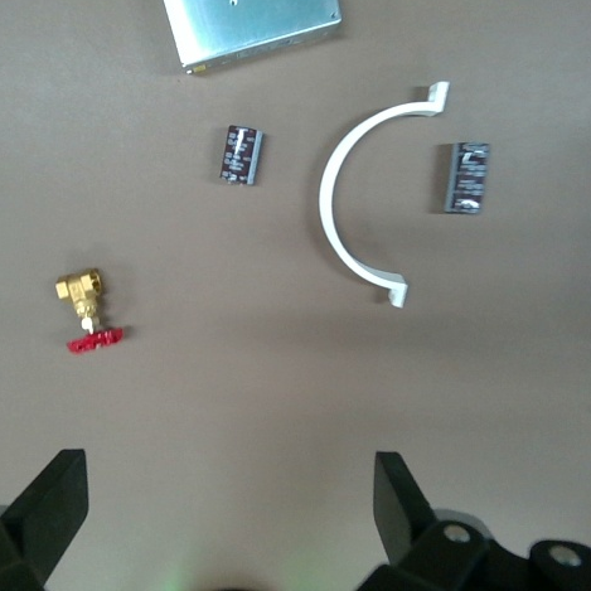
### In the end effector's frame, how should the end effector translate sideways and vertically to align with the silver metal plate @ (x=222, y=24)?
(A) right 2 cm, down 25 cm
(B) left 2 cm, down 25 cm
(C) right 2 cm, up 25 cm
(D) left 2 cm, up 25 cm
(D)

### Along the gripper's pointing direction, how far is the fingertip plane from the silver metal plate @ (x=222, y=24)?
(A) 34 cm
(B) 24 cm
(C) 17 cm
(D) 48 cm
(B)

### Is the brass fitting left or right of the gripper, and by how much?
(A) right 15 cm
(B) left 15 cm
(B)

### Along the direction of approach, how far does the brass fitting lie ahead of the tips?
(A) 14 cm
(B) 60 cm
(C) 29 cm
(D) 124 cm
(C)

